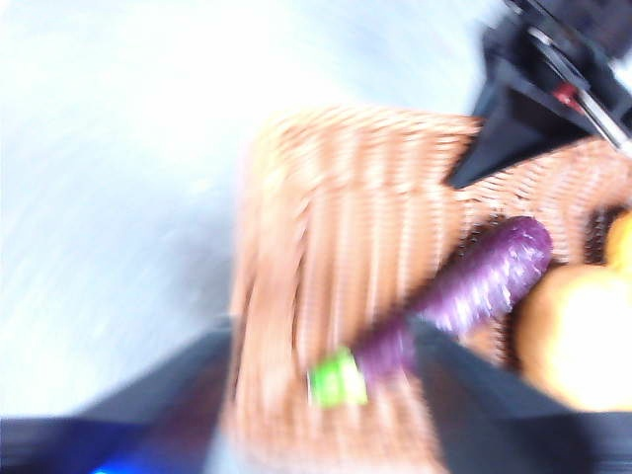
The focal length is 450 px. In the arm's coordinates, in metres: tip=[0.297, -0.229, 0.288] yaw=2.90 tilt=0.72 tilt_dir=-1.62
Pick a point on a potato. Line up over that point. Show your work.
Potato: pixel (573, 337)
Going straight down, the gripper lands at: (378, 373)
Offset right in the image ≈ 0.122 m
Offset up in the image ≈ 0.014 m
Image right, in the arm's axes = (cos(yaw), sin(yaw)) = (cos(2.90), sin(2.90)) = (-0.971, 0.239)
Image up, in the arm's axes = (-sin(yaw), cos(yaw)) = (-0.239, -0.971)
Move = offset right × image right + offset up × image up = 0.122 × (-0.971, 0.239) + 0.014 × (-0.239, -0.971) = (-0.122, 0.016) m
Target = tip + move = (0.297, -0.229) + (-0.122, 0.016) = (0.175, -0.213) m
Length of the move = √((-0.122)² + 0.016²) = 0.123 m
Lined up to begin with (within 0.02 m)? 0.123 ≥ 0.02, so no
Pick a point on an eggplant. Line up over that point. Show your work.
Eggplant: pixel (474, 286)
Going straight down, the gripper lands at: (378, 373)
Offset right in the image ≈ 0.067 m
Offset up in the image ≈ 0.042 m
Image right, in the arm's axes = (cos(yaw), sin(yaw)) = (cos(2.90), sin(2.90)) = (-0.971, 0.239)
Image up, in the arm's axes = (-sin(yaw), cos(yaw)) = (-0.239, -0.971)
Move = offset right × image right + offset up × image up = 0.067 × (-0.971, 0.239) + 0.042 × (-0.239, -0.971) = (-0.075, -0.025) m
Target = tip + move = (0.297, -0.229) + (-0.075, -0.025) = (0.222, -0.254) m
Length of the move = √((-0.075)² + (-0.025)²) = 0.079 m
Lined up to begin with (within 0.02 m)? 0.079 ≥ 0.02, so no
